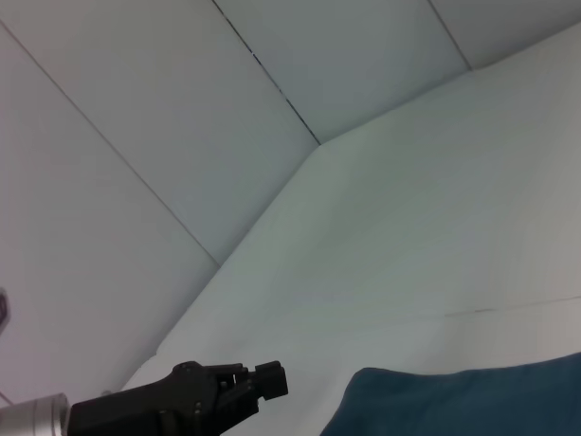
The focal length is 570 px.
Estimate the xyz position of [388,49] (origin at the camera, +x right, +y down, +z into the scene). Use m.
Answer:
(0.174, -0.300, 1.025)

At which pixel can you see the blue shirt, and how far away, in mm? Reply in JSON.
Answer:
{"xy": [483, 406], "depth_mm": 389}

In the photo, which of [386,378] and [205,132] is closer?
[386,378]

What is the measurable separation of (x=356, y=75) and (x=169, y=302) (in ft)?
1.797

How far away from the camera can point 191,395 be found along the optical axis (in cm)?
40.6

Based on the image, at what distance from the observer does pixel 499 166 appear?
0.644 m

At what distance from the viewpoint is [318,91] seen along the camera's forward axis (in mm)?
1176

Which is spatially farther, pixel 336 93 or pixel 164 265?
pixel 336 93

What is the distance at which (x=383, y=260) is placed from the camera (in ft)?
2.147

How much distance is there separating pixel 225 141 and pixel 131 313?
1.245 ft

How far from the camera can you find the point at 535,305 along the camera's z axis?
434 mm

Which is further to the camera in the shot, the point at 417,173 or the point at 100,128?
the point at 100,128

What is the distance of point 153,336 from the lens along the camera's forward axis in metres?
0.967

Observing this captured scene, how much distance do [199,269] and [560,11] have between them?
0.713 meters

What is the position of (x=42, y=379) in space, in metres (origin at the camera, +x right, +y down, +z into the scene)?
(-0.363, 0.236, 0.852)

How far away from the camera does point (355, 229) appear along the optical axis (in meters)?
0.773

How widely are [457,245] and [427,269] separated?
39 millimetres

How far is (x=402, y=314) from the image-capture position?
54.2 centimetres
